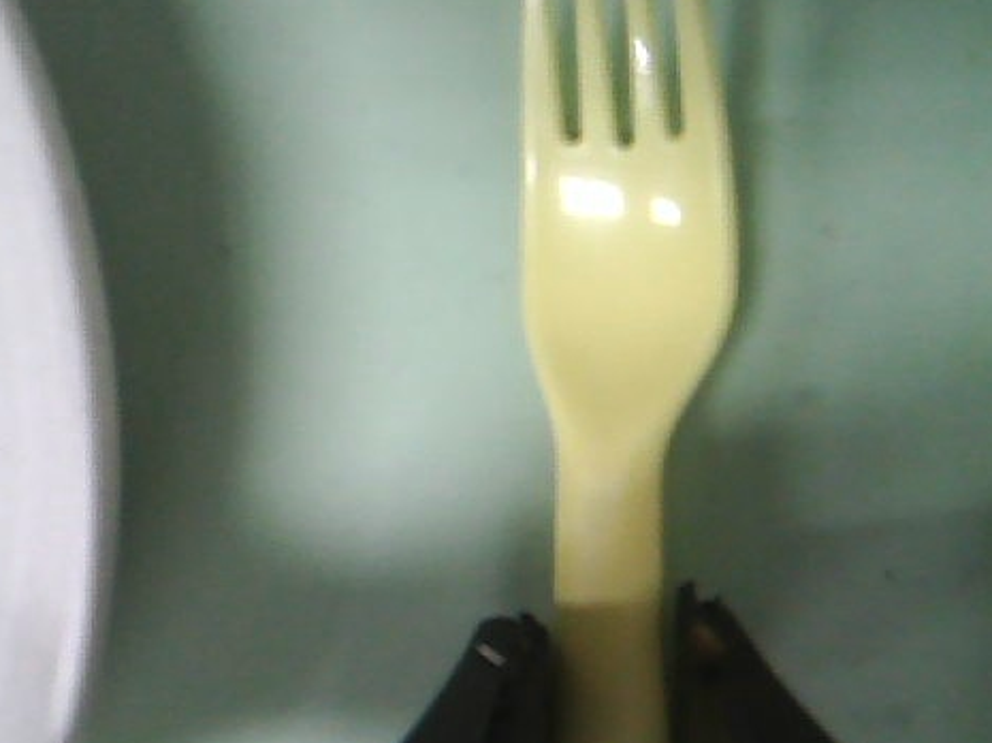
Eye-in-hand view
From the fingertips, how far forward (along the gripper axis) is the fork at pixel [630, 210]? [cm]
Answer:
Something like 1.7 centimetres.
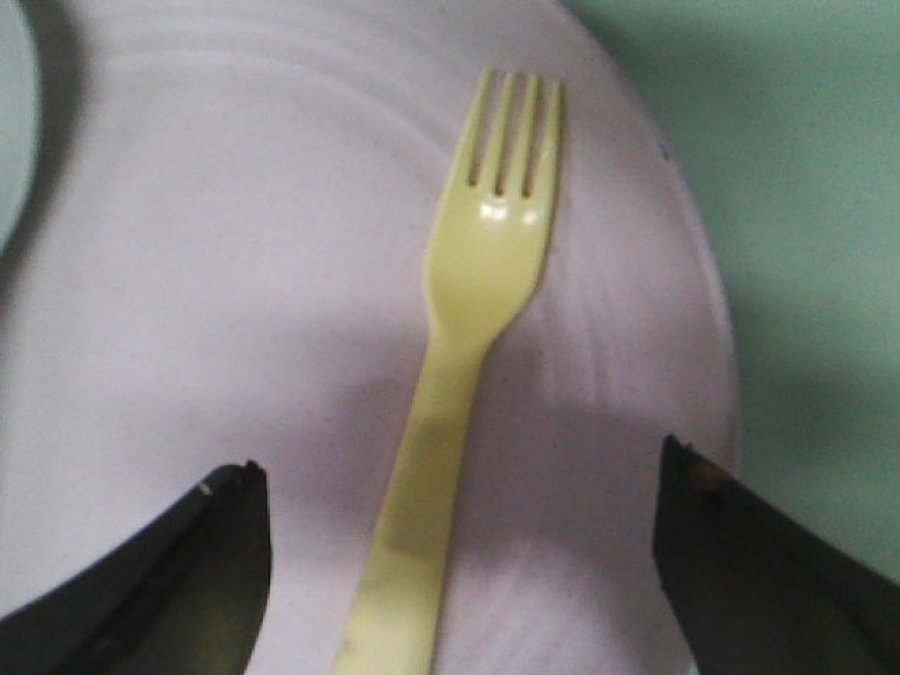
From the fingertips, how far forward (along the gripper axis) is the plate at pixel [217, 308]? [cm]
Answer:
Something like 5.1 centimetres.
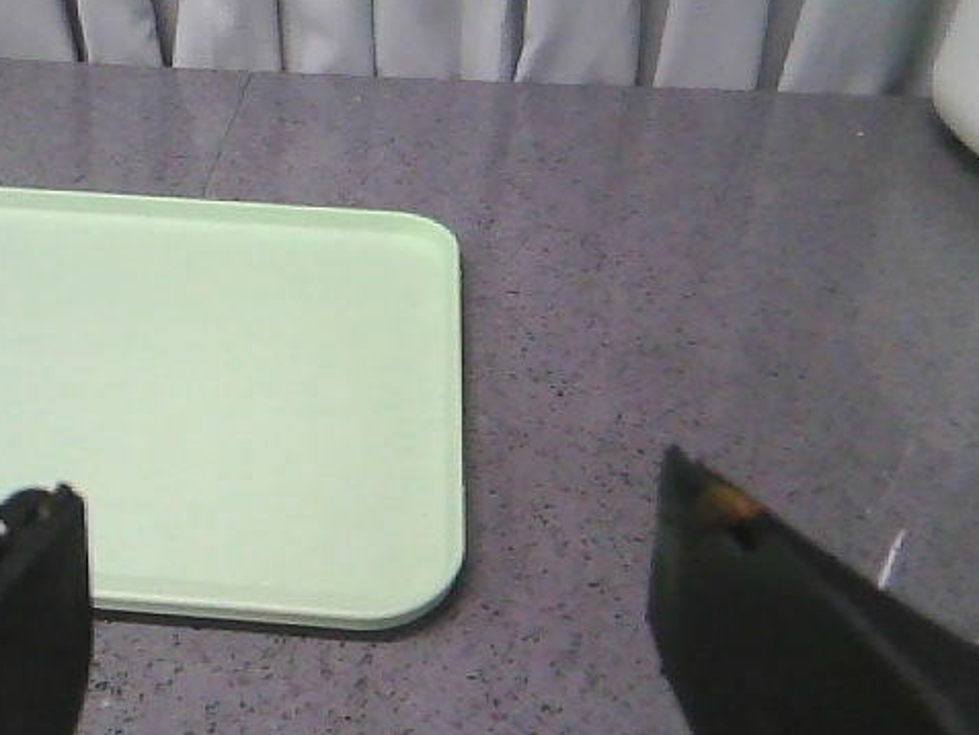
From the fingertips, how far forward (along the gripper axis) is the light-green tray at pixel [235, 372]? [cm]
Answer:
Something like 29.6 centimetres.
